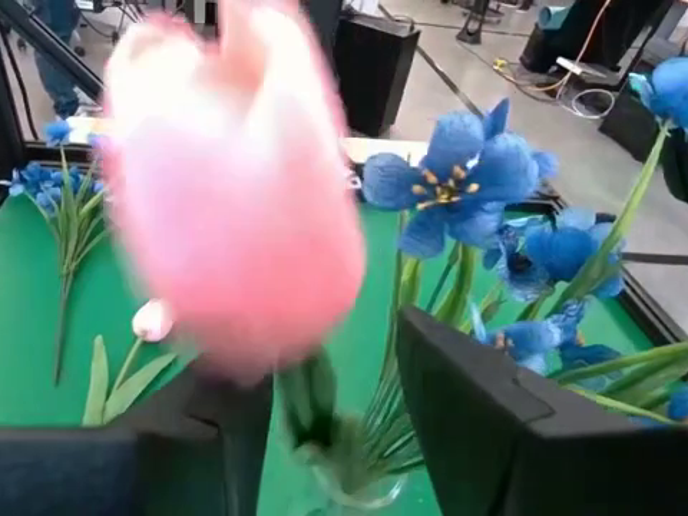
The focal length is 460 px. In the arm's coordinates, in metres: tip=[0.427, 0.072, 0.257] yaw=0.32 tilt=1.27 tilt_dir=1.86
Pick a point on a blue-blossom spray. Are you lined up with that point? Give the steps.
Blue-blossom spray: at (502, 187)
Going straight down, the gripper lands: below the image
Error right in the image ≈ 0.031 m
Error up in the image ≈ 0.012 m
Image right, in the arm's axes = (cos(yaw), sin(yaw)) = (cos(0.32), sin(0.32)) = (0.949, 0.315)
Image up, in the arm's axes = (-sin(yaw), cos(yaw)) = (-0.315, 0.949)
Move = error right · image right + error up · image up = 0.031 · (0.949, 0.315) + 0.012 · (-0.315, 0.949) = (0.026, 0.021) m
Goal = tip + move = (0.427, 0.072) + (0.026, 0.021) = (0.453, 0.093) m
Length of the move = √(0.026² + 0.021²) = 0.033 m
Lined up (within 0.02 m)? 0.033 ≥ 0.02, so no
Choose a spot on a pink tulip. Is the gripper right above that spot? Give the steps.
Pink tulip: at (237, 201)
Going straight down, the gripper lands: below the image
Error right in the image ≈ -0.022 m
Error up in the image ≈ -0.017 m (measured parallel to the ground, though from here the point appears above the landing spot)
Image right, in the arm's axes = (cos(yaw), sin(yaw)) = (cos(0.32), sin(0.32)) = (0.949, 0.315)
Image up, in the arm's axes = (-sin(yaw), cos(yaw)) = (-0.315, 0.949)
Move = error right · image right + error up · image up = -0.022 · (0.949, 0.315) + (-0.017) · (-0.315, 0.949) = (-0.016, -0.023) m
Goal = tip + move = (0.427, 0.072) + (-0.016, -0.023) = (0.411, 0.049) m
Length of the move = √((-0.016)² + (-0.023)²) = 0.028 m
Lined up (within 0.02 m)? 0.028 ≥ 0.02, so no
